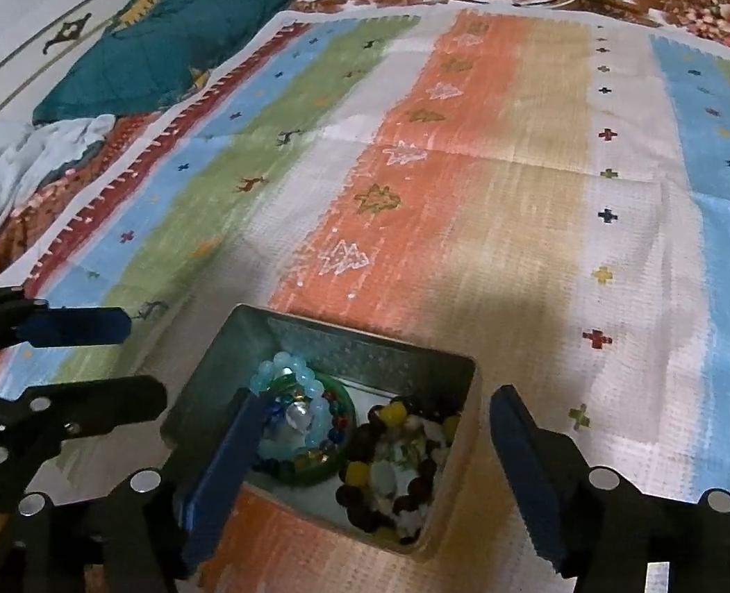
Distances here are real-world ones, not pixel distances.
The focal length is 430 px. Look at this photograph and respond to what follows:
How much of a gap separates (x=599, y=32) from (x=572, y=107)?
256 millimetres

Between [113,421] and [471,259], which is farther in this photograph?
[471,259]

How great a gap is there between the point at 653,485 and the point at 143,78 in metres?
0.854

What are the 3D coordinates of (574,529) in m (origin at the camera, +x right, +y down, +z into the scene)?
(0.040, 0.046, 0.067)

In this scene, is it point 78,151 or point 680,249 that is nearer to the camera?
point 680,249

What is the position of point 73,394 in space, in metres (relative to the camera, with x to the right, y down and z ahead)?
(-0.094, 0.032, 0.112)

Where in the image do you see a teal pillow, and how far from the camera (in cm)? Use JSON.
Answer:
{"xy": [176, 40], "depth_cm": 62.5}

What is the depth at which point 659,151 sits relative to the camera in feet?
1.052

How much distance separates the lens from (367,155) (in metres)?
0.400

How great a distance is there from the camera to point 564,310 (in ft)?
0.847

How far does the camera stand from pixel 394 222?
0.339 m

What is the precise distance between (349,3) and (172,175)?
55.5cm

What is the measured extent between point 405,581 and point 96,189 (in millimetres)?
589

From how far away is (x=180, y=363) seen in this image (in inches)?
11.63

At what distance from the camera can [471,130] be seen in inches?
15.45

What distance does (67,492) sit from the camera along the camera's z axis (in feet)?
0.796

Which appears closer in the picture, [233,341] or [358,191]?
[233,341]

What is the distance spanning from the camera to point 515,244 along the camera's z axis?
29.9 cm
